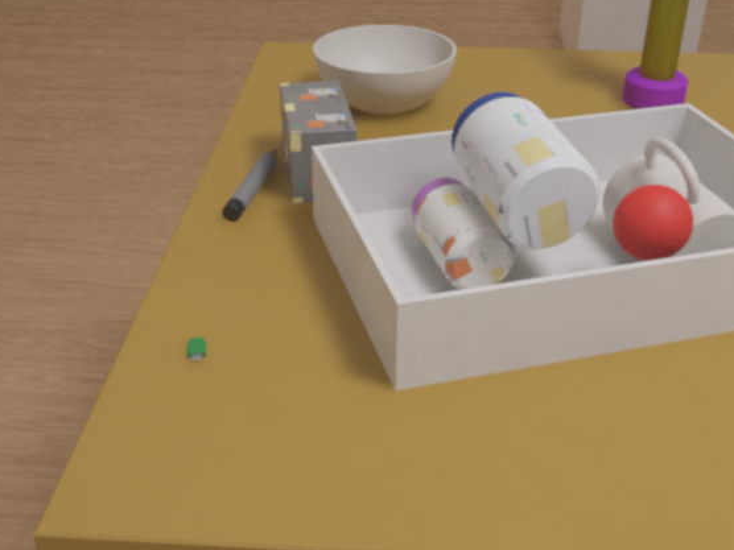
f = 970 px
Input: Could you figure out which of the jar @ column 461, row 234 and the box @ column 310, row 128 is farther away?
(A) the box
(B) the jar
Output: A
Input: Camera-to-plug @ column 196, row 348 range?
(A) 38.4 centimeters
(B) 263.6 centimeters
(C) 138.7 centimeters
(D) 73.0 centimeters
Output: D
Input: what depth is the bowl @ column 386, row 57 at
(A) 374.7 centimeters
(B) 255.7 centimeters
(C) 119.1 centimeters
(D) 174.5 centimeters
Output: C
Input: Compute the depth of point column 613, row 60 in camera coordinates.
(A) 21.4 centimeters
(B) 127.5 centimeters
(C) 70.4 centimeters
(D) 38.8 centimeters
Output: B
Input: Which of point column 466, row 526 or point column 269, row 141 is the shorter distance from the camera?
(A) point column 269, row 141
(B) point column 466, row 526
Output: B
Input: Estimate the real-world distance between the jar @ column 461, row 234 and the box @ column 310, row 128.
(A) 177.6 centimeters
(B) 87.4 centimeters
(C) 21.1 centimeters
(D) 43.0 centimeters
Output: C
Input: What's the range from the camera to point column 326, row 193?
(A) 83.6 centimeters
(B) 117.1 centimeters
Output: A
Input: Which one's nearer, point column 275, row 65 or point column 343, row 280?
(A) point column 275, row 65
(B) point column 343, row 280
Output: B
